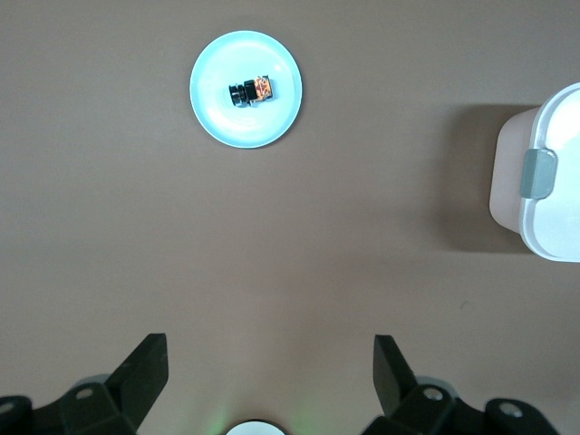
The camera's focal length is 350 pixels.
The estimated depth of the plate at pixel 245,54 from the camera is 23 in.
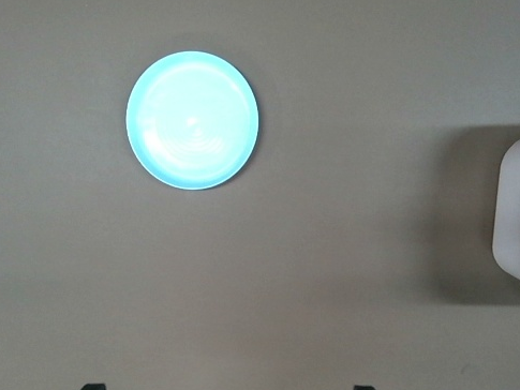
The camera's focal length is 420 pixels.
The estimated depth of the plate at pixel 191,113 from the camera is 23 in.
